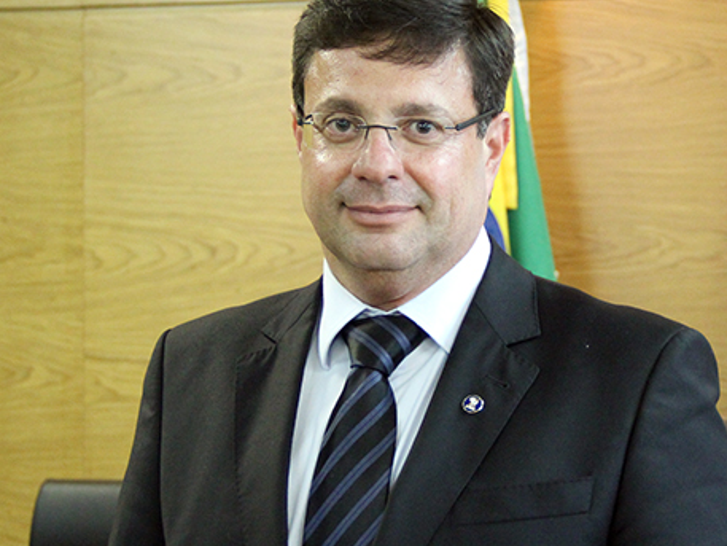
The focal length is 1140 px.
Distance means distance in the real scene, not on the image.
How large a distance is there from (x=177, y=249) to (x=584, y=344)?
87.7 inches

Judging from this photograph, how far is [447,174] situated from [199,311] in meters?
2.11

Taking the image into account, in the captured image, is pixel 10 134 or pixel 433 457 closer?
pixel 433 457

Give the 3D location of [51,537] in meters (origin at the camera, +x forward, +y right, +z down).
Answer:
(2.68, -0.73, 0.62)

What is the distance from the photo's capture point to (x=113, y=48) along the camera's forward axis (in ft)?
11.5

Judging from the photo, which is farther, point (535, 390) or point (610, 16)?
point (610, 16)

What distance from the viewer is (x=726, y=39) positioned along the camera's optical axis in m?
3.23

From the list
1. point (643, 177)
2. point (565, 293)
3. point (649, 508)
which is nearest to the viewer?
point (649, 508)

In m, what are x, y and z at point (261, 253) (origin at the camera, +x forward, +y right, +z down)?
(3.45, -0.31, -0.06)

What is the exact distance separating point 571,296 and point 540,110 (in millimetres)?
1921

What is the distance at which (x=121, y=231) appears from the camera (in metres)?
3.51

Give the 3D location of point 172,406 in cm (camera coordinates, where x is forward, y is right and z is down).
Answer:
(162, -27, 19)

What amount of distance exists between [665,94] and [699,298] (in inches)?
23.2

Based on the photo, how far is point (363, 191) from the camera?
1.47 m

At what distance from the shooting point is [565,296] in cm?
153

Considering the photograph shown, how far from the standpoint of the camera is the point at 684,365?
1371mm

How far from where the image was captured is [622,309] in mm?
1461

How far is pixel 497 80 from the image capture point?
60.6 inches

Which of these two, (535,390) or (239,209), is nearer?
(535,390)

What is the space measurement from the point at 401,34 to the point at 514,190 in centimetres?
166

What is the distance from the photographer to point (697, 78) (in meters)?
3.25

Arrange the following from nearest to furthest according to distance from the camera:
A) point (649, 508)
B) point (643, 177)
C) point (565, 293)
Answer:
point (649, 508) < point (565, 293) < point (643, 177)

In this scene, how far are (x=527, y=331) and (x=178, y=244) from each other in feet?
7.08
